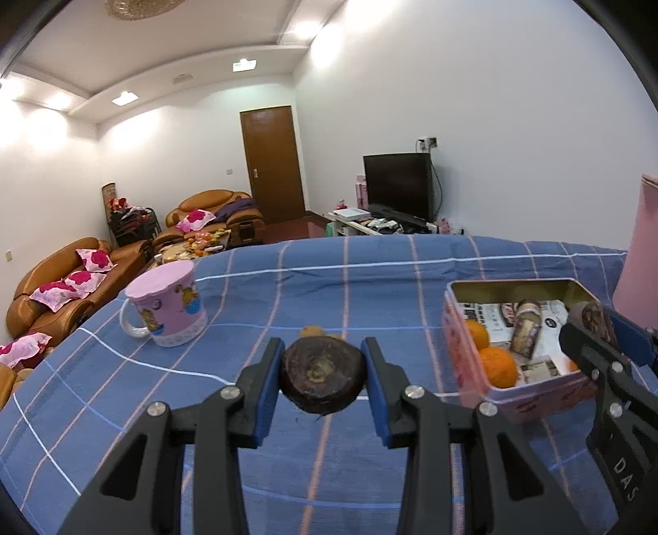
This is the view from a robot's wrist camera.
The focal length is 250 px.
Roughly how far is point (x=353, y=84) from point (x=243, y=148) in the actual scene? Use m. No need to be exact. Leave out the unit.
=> 2.4
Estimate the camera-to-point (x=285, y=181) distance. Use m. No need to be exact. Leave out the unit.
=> 4.1
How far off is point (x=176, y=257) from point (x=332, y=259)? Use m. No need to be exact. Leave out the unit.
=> 1.8
